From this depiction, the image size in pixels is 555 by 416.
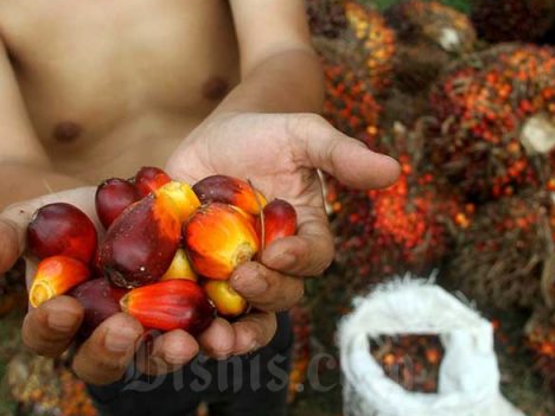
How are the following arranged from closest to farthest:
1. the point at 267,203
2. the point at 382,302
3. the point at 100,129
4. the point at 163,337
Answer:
the point at 163,337, the point at 267,203, the point at 100,129, the point at 382,302

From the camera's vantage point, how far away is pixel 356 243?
2639 millimetres

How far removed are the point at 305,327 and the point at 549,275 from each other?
0.90 m

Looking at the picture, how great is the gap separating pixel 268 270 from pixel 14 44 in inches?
44.0

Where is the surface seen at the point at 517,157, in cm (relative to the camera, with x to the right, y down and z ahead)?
(91, -19, 262)

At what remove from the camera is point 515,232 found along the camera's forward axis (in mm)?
2565

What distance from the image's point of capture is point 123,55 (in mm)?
1932

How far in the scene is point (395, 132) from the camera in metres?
2.74

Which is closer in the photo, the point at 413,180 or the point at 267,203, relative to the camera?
the point at 267,203

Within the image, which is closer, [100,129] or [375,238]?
[100,129]

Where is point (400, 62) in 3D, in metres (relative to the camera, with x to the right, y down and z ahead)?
(0.59, -0.71, 3.35)

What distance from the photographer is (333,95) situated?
269 centimetres

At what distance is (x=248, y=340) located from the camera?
3.80ft

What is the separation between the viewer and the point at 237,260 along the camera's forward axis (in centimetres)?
121

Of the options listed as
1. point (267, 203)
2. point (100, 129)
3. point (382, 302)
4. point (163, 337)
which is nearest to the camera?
point (163, 337)

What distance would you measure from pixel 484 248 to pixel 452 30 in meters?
1.50

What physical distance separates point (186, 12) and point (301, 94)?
1.55 feet

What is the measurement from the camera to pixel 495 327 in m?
2.79

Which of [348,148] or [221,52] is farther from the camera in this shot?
[221,52]

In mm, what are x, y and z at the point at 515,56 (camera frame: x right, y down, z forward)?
(933, -596, 2722)

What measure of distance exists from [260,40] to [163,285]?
0.86 metres

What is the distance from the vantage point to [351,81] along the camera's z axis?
276cm

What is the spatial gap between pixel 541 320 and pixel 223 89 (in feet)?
4.90
